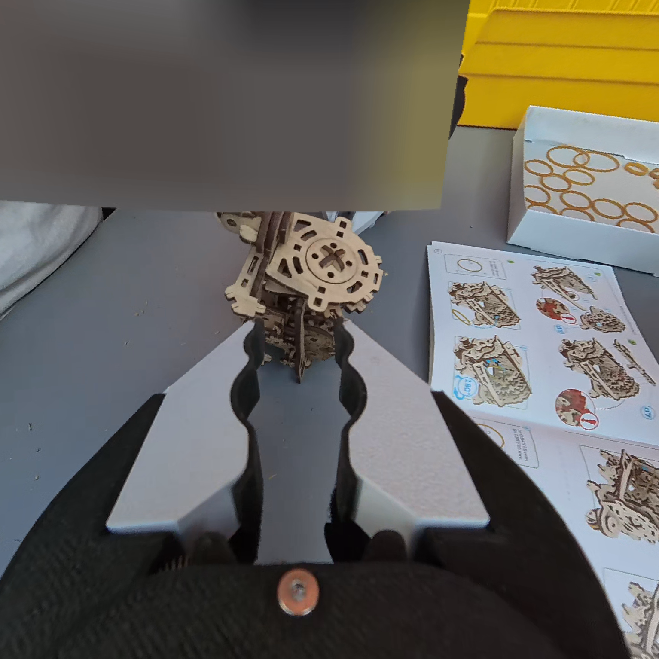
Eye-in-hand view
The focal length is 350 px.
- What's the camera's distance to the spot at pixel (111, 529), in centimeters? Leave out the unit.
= 5.7
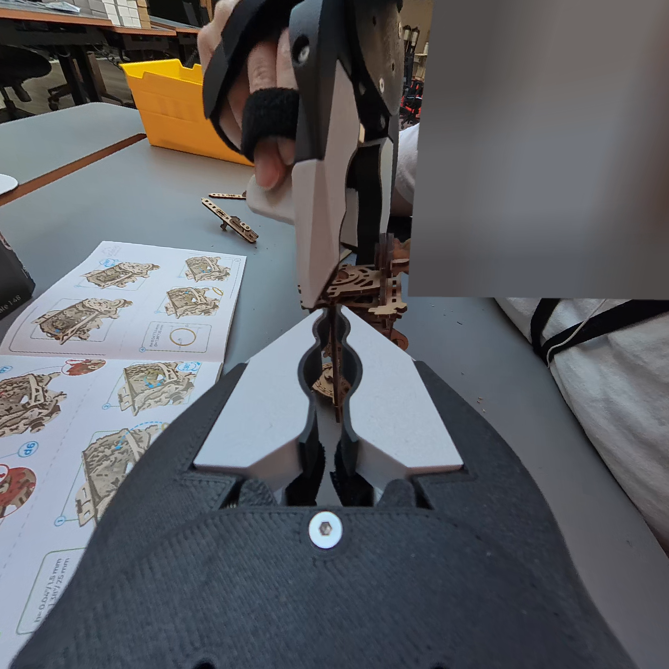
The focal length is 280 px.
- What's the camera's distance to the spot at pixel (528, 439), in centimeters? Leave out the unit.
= 21.9
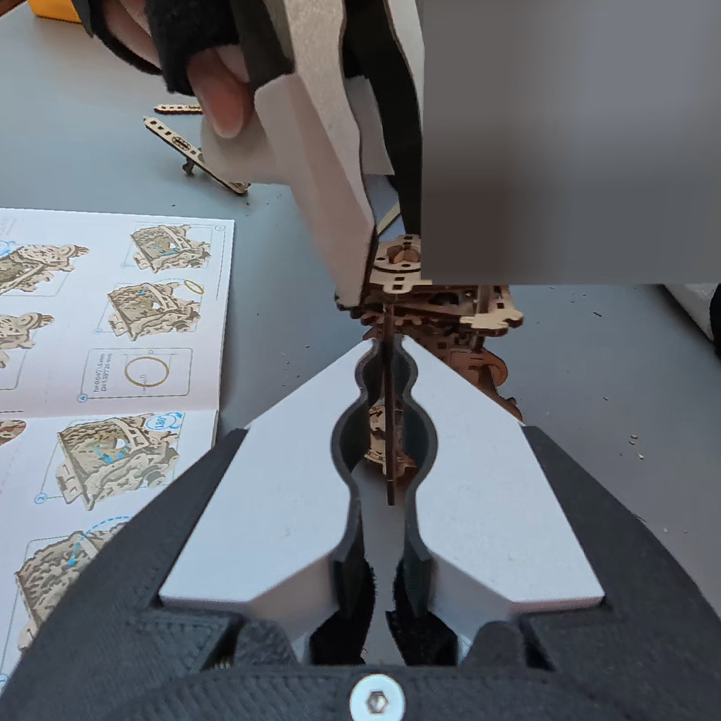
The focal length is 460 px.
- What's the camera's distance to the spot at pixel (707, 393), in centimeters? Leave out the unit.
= 26.2
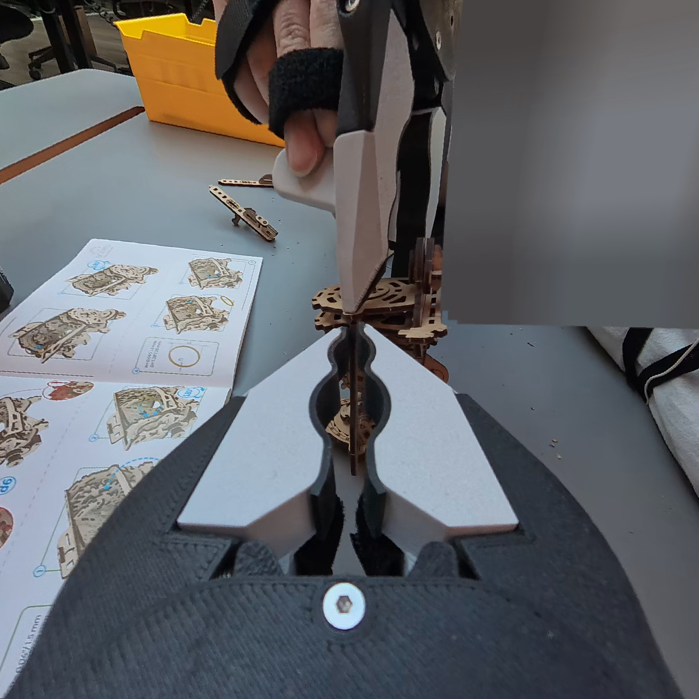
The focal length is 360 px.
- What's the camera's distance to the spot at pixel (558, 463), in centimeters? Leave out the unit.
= 22.1
